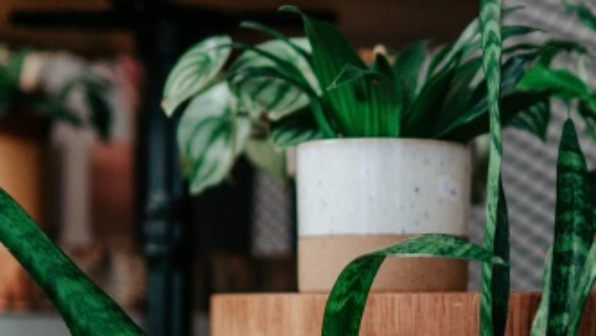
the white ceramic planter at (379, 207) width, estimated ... 0.13 m
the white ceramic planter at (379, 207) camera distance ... 1.71 m
